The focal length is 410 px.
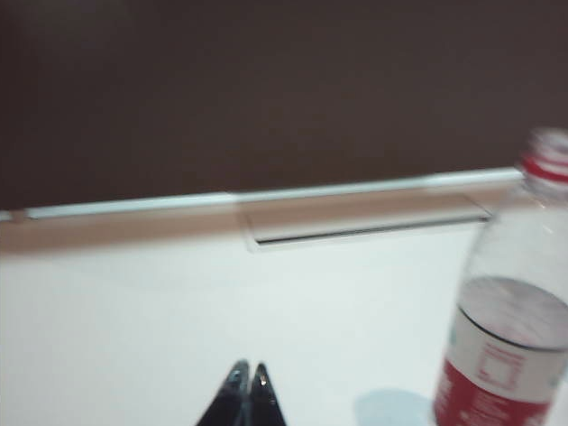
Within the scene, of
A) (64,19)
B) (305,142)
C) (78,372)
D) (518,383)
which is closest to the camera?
(518,383)

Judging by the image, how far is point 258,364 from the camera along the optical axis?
1.178 feet

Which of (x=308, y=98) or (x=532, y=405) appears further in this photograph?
(x=308, y=98)

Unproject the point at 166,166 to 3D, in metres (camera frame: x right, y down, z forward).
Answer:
(-0.169, -0.067, 0.594)

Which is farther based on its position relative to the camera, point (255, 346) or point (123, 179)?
point (123, 179)

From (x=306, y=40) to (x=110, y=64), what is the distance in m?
0.252

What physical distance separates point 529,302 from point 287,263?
0.326 meters

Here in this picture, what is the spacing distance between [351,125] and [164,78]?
0.277 m

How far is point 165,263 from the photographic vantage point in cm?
50.4

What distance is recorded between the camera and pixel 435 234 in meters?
0.575

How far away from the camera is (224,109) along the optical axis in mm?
572

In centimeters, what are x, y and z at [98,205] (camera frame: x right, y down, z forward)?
(-27.4, -1.1, 61.3)

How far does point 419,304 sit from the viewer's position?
43.6cm

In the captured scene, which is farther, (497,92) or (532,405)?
(497,92)

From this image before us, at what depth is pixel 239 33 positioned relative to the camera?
1.732 feet

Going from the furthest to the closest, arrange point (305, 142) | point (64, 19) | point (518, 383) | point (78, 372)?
1. point (305, 142)
2. point (64, 19)
3. point (78, 372)
4. point (518, 383)

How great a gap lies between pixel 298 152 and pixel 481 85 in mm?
311

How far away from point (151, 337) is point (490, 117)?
2.037 ft

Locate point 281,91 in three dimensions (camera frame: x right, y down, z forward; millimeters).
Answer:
(-3, -171, 579)

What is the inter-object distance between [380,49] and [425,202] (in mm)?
250

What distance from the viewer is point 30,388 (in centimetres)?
33.6

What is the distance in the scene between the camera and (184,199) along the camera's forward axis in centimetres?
63.4

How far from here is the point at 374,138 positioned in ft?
2.138
